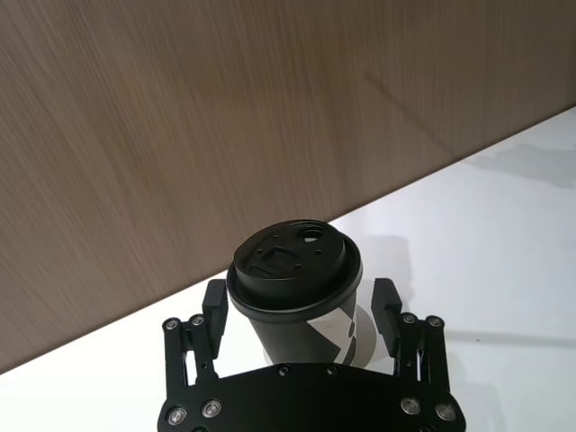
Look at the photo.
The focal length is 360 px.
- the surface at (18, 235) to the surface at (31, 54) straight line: 5.9 inches
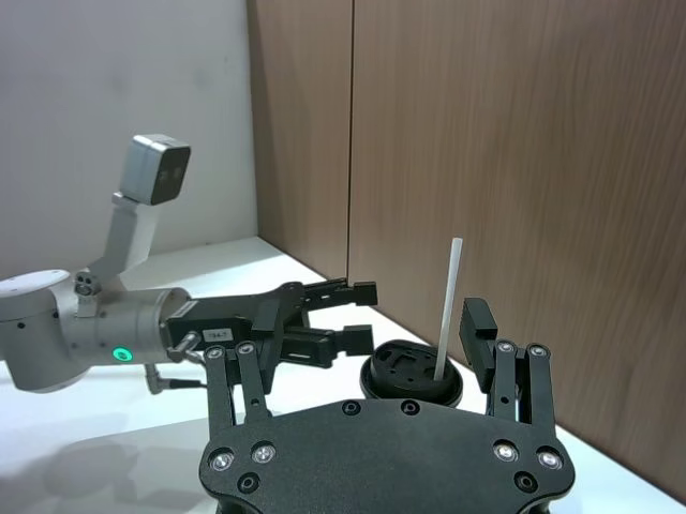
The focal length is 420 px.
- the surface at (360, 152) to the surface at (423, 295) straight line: 9.2 inches
